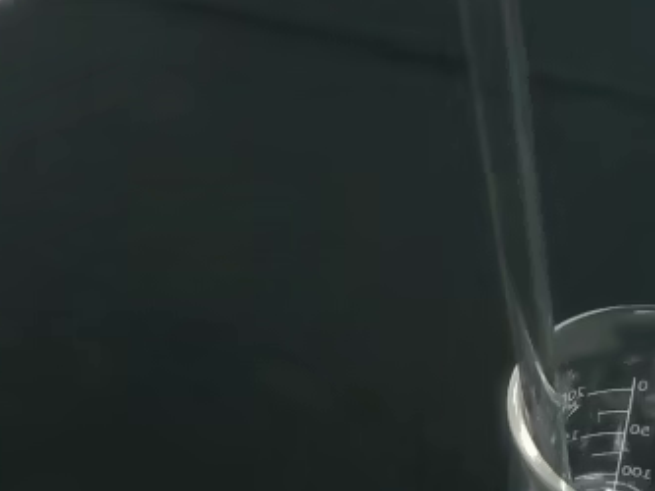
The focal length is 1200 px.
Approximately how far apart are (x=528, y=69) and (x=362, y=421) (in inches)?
8.82

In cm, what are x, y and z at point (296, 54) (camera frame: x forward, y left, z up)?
(57.5, 1.5, 9.2)

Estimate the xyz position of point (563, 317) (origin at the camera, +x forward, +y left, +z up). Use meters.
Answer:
(0.435, -0.084, -0.026)

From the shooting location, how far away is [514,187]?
0.490 meters

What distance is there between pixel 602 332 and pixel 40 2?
418 mm

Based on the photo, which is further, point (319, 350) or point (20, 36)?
point (20, 36)

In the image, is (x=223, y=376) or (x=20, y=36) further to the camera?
(x=20, y=36)

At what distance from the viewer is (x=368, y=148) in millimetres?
516

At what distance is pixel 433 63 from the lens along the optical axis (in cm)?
56.3

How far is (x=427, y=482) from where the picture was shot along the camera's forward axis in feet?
1.248

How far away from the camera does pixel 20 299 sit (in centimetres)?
45.1

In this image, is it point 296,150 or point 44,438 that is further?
point 296,150

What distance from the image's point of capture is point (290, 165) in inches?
20.03

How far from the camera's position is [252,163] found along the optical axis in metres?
0.511

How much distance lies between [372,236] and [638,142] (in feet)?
0.409

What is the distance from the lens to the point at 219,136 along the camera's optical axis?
52.7 centimetres

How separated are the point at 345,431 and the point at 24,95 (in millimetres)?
255

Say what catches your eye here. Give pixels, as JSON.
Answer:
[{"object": "thin glass rod", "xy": [500, 112]}]
